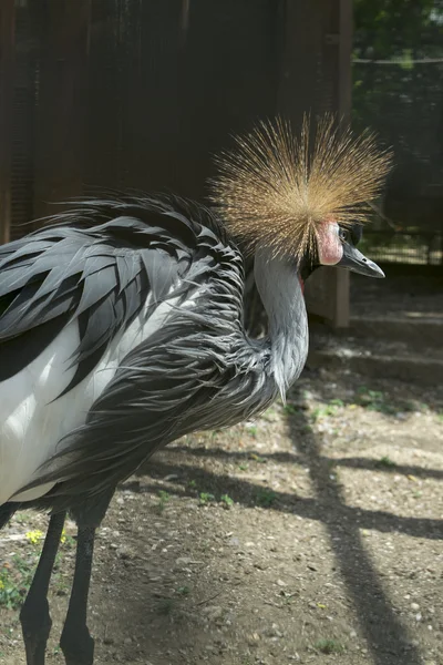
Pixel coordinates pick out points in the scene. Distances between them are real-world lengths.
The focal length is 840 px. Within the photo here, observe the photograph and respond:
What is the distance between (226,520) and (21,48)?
1.49m

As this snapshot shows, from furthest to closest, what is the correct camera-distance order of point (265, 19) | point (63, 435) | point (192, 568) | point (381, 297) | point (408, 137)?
1. point (381, 297)
2. point (408, 137)
3. point (265, 19)
4. point (192, 568)
5. point (63, 435)

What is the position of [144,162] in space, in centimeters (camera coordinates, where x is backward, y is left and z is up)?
(-247, 23, 50)

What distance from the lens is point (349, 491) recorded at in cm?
270

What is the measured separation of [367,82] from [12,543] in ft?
8.29

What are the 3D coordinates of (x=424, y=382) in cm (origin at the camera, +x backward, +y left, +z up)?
(-366, -89, -22)

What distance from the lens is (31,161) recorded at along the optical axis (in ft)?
8.17

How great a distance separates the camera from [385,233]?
15.5ft

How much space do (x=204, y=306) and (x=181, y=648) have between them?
2.57 feet

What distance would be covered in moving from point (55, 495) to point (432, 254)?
4059mm

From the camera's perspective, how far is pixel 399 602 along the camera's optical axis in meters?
2.08

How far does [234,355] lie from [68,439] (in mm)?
361

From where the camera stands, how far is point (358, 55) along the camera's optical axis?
12.9 ft

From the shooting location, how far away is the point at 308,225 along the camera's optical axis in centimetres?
173

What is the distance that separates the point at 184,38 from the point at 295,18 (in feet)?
2.25

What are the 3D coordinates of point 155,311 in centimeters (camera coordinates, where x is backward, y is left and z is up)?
(-156, 12, 4)

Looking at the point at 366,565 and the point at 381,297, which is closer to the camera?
the point at 366,565

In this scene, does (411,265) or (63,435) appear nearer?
(63,435)

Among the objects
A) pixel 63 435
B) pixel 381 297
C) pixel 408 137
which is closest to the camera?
pixel 63 435

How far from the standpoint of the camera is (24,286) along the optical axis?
4.84ft

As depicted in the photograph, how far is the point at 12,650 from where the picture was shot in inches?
70.4

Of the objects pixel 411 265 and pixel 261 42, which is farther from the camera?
pixel 411 265

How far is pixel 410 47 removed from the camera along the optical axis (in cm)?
380
